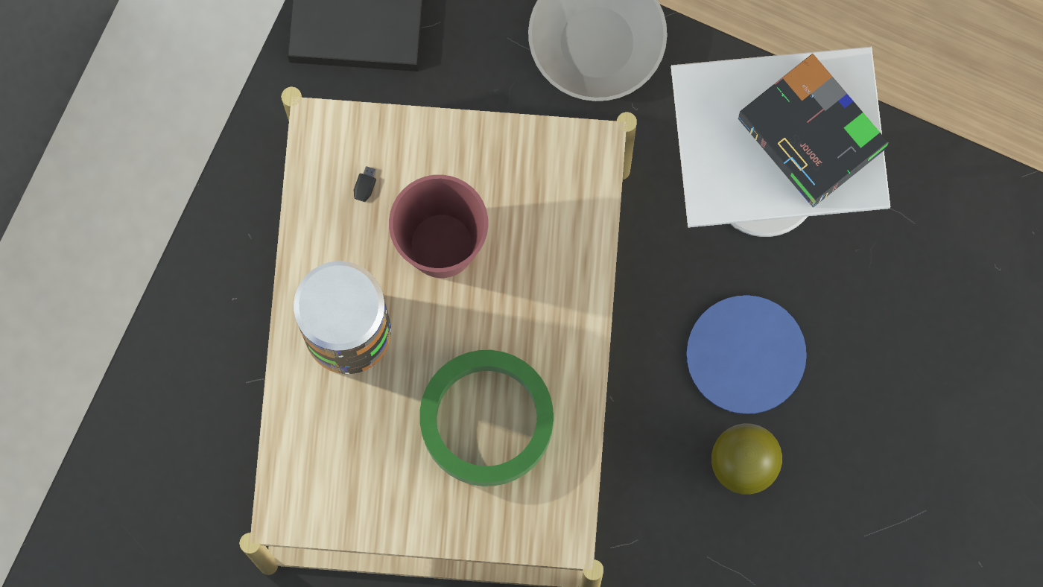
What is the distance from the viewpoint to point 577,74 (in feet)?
8.90

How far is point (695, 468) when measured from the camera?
8.728 ft

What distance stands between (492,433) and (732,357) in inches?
10.75

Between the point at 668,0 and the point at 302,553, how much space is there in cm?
103.1

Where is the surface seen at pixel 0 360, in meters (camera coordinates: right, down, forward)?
(-0.573, 0.073, 3.610)

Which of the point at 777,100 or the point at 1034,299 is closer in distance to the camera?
the point at 777,100

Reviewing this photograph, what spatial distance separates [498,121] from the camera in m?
2.53

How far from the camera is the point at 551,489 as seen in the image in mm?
2480

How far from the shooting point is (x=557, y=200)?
8.267 feet

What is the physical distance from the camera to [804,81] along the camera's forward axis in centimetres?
250.4

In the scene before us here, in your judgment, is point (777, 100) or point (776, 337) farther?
point (776, 337)

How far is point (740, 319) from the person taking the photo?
8.785 feet

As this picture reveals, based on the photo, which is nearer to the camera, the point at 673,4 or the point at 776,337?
the point at 776,337

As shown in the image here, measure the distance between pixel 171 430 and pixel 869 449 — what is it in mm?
567

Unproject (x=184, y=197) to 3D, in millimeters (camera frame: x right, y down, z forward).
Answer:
(-374, -106, 3641)

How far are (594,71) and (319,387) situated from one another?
39.9 centimetres

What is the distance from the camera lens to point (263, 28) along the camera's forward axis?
367.5cm
